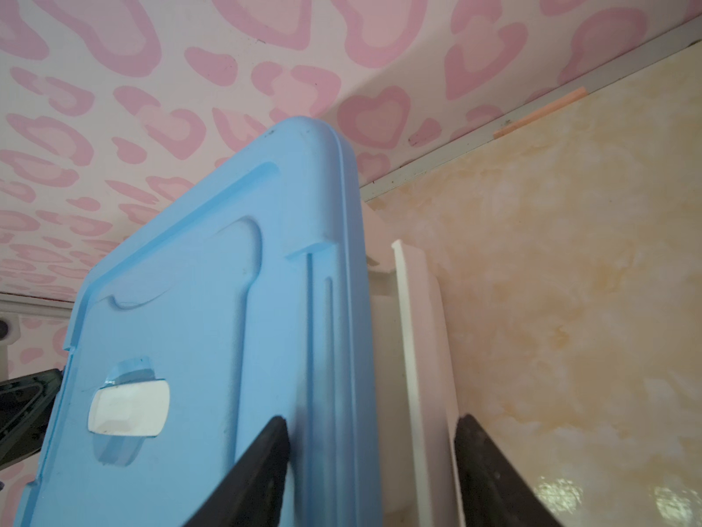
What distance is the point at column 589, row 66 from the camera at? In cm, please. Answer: 24.2 centimetres
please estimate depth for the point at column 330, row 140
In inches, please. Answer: 5.0 inches
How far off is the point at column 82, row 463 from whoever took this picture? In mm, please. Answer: 202 millimetres
